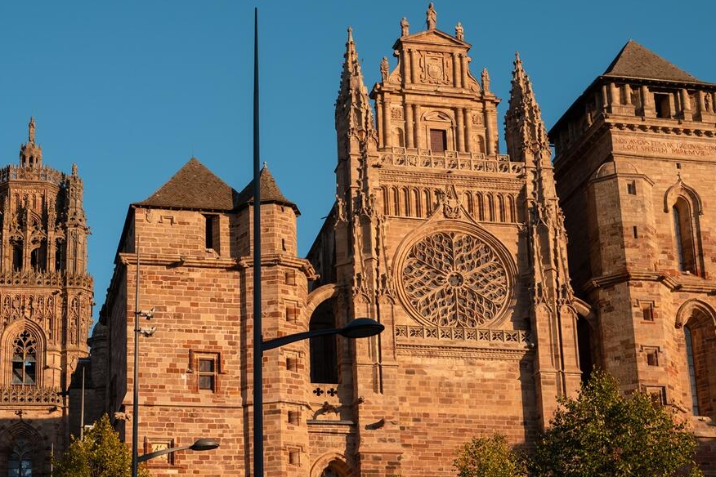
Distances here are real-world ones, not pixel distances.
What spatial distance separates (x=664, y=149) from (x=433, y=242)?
10.7 m

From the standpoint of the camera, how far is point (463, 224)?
58768 millimetres

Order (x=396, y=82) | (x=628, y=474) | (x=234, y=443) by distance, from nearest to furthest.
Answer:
(x=628, y=474) → (x=234, y=443) → (x=396, y=82)

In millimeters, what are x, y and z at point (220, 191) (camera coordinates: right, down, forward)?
(-4922, -1680, 56700)

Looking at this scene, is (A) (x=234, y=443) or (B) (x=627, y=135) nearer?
(A) (x=234, y=443)

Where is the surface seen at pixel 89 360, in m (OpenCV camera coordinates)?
(-11.27, 5.13, 66.64)

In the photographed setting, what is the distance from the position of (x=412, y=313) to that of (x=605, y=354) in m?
7.35

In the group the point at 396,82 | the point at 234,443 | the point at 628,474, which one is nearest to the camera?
the point at 628,474

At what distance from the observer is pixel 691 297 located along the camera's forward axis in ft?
196

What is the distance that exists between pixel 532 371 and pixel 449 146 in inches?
382

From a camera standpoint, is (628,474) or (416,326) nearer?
(628,474)

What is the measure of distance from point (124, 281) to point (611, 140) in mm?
19738

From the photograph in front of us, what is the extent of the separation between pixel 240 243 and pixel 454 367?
884 centimetres

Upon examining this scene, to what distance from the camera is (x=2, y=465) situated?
249ft

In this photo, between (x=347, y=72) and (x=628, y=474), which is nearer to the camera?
(x=628, y=474)

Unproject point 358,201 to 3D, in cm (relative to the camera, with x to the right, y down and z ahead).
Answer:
(2, -134, 5720)

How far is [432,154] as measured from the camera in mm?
59666

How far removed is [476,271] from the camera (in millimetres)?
58444

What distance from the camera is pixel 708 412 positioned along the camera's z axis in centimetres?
5900

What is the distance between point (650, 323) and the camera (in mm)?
57917

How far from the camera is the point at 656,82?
6387cm

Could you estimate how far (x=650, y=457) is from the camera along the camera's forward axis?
39.8 metres

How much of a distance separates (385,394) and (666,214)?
14322 millimetres
